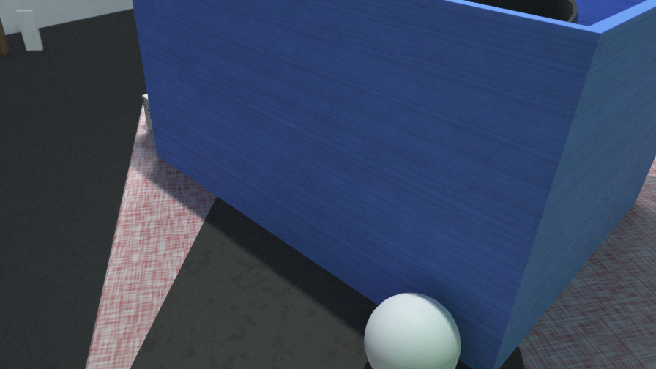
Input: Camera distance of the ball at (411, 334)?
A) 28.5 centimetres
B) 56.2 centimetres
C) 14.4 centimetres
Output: A)
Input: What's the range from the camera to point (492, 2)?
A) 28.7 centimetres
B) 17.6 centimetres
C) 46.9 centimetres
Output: C)
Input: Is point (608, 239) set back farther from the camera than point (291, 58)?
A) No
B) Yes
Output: B)
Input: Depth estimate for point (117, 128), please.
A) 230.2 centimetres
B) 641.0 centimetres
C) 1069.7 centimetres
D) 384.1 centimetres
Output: A)
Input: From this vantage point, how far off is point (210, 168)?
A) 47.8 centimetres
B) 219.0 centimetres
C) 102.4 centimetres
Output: A)
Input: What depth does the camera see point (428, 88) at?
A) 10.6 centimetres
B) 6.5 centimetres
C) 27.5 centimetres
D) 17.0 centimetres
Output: C)
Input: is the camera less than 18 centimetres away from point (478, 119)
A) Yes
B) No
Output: B)
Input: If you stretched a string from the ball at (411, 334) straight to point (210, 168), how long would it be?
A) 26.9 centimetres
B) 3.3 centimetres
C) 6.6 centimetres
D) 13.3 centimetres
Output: A)
